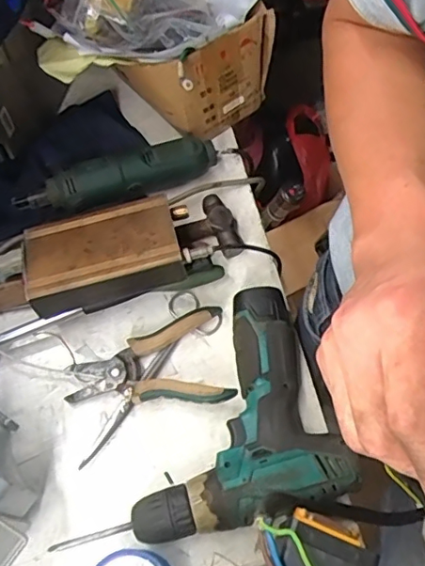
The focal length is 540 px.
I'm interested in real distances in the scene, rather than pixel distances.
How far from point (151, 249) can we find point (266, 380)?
156 mm

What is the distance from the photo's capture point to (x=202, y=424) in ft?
1.641

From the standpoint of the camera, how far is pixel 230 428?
468 millimetres

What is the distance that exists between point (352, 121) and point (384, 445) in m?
0.216

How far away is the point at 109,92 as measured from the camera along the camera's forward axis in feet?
2.188

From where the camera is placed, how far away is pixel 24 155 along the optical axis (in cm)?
58.5

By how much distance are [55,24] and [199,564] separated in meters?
0.536

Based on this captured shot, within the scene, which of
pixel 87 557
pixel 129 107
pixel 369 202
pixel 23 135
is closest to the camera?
pixel 369 202

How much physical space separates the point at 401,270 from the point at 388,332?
0.038 m

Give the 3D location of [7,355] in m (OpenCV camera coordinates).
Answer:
(-0.195, 0.069, 0.517)

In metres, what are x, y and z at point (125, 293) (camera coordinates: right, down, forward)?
(-0.081, 0.010, 0.504)

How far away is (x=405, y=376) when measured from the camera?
20.5 centimetres

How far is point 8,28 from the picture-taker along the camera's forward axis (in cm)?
44.8

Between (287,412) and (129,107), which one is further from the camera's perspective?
(129,107)

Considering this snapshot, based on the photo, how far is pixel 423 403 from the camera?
20.1cm

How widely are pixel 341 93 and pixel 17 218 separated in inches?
14.66

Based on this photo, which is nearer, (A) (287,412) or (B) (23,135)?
(A) (287,412)

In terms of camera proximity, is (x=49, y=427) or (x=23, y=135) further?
(x=23, y=135)

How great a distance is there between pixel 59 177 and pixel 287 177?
25.55 inches

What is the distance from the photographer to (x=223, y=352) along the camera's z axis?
0.530 meters

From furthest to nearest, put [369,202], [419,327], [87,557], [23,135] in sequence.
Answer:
[23,135], [87,557], [369,202], [419,327]

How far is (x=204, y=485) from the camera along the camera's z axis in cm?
43.4

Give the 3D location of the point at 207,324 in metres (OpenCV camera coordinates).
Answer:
(-0.005, 0.042, 0.537)
